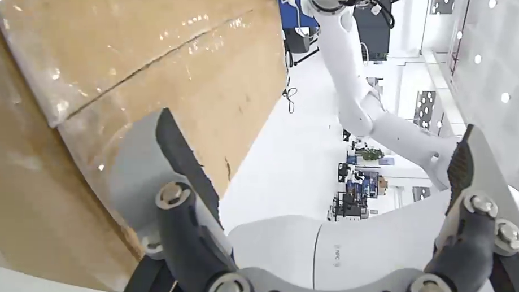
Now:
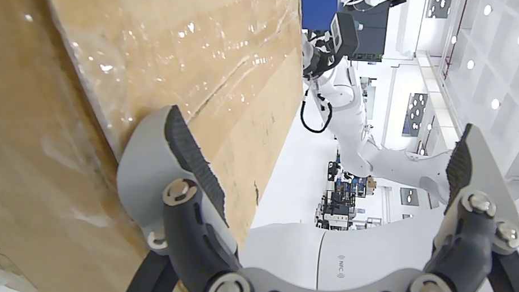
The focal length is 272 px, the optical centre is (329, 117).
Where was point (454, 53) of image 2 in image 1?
[461, 48]
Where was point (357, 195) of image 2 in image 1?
[369, 196]
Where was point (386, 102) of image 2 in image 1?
[393, 101]
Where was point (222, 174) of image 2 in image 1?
hidden
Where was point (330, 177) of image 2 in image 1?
[341, 179]
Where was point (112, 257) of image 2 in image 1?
[42, 202]
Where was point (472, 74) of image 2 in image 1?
[480, 69]
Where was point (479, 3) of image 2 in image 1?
out of view
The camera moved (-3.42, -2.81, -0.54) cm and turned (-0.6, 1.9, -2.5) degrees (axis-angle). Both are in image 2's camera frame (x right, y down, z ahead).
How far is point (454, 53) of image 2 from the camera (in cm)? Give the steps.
Same point in image 1: (461, 48)
Lens distortion: small
With the camera's turn undone = (461, 48) rotated by (0.6, -1.9, 2.5) degrees = (453, 52)
Shift in x = 453 - 454 = -1 px, too small to triangulate
Depth ≈ 776.0 cm
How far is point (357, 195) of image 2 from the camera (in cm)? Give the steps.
Same point in image 1: (369, 196)
Lens distortion: small
With the camera's turn undone = (369, 196) rotated by (0.6, -1.9, 2.5) degrees = (356, 194)
Shift in x = 356 - 357 = -1 px, too small to triangulate
Depth ≈ 694.6 cm
